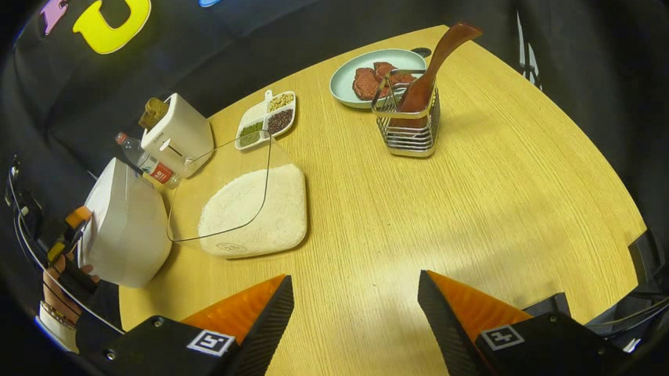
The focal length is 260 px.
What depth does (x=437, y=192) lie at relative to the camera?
0.972 ft

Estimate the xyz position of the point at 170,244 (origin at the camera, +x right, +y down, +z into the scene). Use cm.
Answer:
(-35.5, 14.2, 44.2)

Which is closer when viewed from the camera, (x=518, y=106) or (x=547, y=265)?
(x=547, y=265)

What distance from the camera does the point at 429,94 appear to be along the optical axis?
25.9cm

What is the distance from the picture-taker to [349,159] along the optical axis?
386 millimetres

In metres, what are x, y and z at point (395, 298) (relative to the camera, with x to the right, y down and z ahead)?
(0.067, 0.143, 0.253)

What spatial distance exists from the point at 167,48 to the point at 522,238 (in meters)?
0.957

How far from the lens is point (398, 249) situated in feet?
0.924

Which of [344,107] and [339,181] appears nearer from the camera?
[339,181]

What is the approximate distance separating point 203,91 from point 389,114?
0.702 meters

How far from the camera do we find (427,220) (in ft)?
0.931

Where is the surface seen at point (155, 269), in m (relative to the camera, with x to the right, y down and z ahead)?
(-0.382, 0.200, 0.401)

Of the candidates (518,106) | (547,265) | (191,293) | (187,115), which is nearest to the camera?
(547,265)

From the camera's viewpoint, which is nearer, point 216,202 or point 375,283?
point 375,283

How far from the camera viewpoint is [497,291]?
0.205 metres

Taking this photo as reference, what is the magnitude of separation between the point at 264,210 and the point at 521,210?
0.983ft

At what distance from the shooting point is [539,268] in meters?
0.191

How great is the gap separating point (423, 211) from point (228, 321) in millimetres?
258

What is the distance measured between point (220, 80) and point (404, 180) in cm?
69.2

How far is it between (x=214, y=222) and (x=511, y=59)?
1011 mm

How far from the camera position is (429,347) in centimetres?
20.5

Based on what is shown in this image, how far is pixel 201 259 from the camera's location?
413mm

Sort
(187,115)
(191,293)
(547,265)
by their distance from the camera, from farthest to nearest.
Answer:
1. (187,115)
2. (191,293)
3. (547,265)
